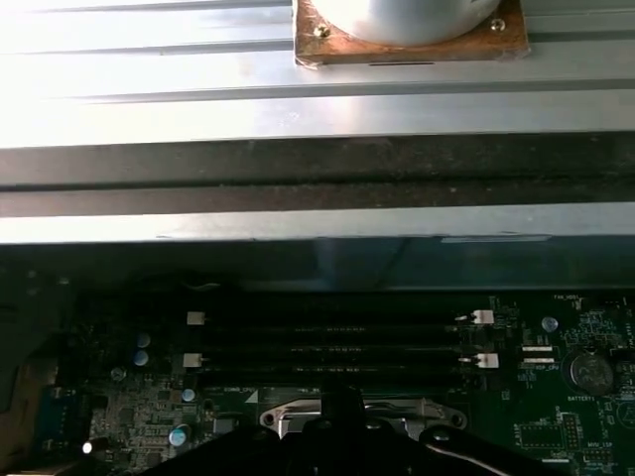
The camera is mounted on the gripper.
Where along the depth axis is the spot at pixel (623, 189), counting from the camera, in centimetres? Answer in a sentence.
The camera is separated from the spot at pixel (623, 189) by 6.7 cm.

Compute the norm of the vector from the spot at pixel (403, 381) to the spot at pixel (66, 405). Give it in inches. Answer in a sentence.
The actual distance between the spot at pixel (403, 381) and the spot at pixel (66, 405) is close to 6.9 in.

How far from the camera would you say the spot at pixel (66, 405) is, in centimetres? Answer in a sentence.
The spot at pixel (66, 405) appears at a camera distance of 20.2 cm.

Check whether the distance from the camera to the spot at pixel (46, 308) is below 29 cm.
yes

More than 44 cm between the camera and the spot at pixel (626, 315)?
no

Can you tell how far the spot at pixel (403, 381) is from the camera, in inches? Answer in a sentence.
From the viewpoint of this photo, the spot at pixel (403, 381) is 7.8 in away.

